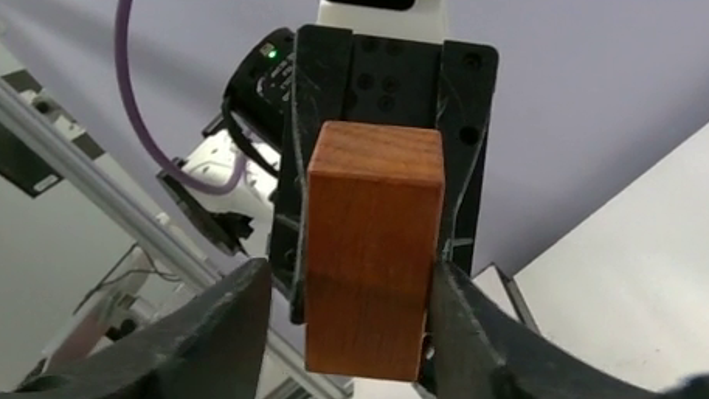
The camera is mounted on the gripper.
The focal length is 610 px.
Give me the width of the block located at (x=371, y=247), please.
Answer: roughly 3.1 centimeters
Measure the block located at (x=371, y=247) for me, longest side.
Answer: roughly 6.6 centimeters
